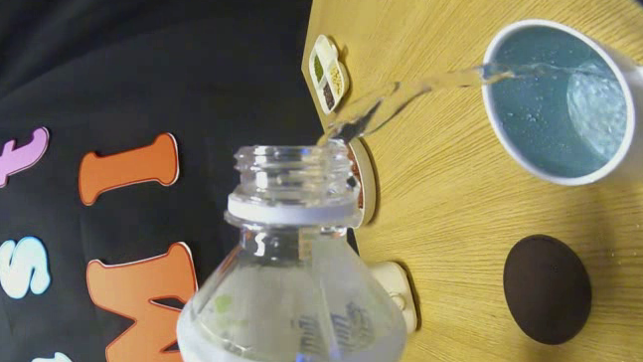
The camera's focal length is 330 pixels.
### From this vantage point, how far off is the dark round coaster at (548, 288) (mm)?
212 mm

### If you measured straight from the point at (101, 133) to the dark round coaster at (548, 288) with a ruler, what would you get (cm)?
105.1 cm

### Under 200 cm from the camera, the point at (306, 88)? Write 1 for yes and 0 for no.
1

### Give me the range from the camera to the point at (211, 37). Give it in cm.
94.0 cm

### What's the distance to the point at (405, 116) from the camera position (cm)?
42.7 cm

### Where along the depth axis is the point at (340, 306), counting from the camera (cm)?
7.0 cm

